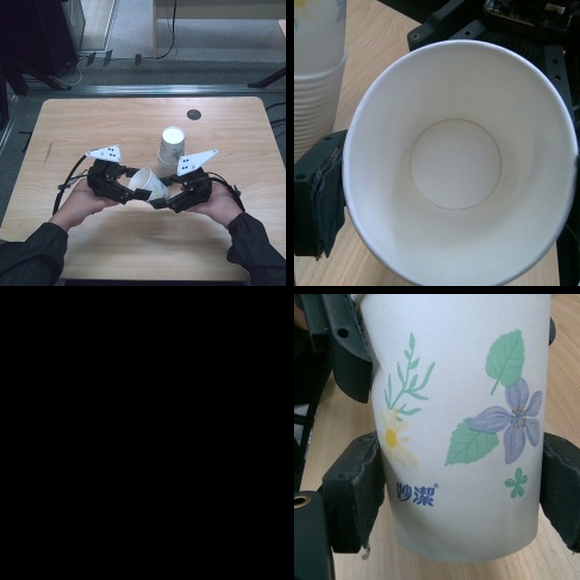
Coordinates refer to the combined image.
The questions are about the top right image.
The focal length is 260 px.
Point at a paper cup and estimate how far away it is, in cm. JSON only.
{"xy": [457, 161], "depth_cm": 13.3}
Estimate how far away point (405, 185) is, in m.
0.125
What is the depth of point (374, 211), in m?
0.090
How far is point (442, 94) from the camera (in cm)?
10.7
